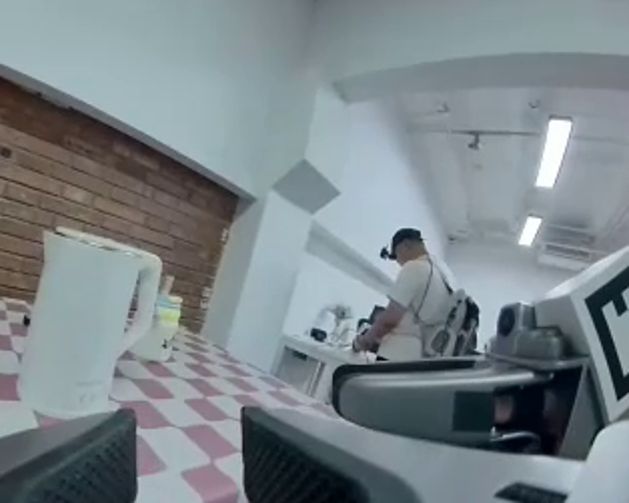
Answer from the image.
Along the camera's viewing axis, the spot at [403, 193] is 11.5 ft out.
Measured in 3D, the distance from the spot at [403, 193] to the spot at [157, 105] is 9.8 ft.
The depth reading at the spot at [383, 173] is 9.7 ft.
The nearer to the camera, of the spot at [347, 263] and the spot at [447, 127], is the spot at [347, 263].
